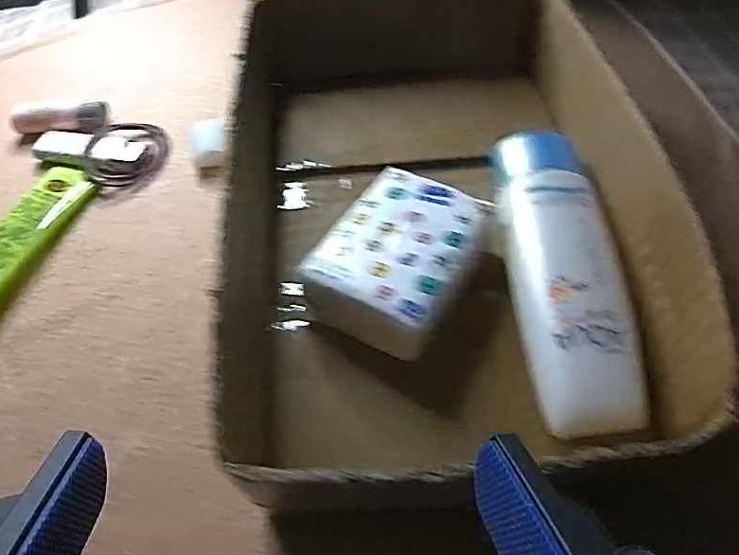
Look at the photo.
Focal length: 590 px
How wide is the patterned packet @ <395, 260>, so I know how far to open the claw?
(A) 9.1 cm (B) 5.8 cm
B
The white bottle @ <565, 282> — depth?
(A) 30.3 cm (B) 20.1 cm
B
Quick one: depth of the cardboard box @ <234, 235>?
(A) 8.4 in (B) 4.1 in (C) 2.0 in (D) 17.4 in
A
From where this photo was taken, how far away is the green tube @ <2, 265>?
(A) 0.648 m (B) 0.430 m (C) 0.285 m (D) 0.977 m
C
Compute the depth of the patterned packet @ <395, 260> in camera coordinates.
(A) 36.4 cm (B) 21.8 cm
B
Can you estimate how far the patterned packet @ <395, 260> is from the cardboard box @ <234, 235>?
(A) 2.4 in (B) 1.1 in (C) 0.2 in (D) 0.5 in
A
